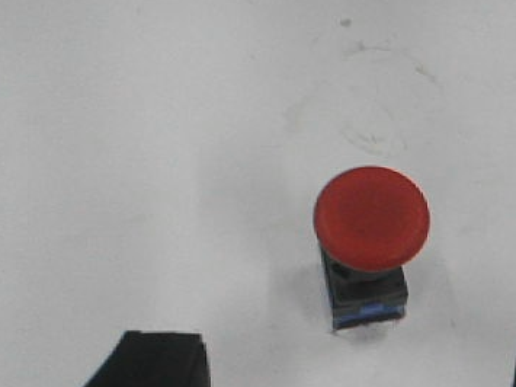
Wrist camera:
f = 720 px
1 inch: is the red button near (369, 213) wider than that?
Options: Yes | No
Yes
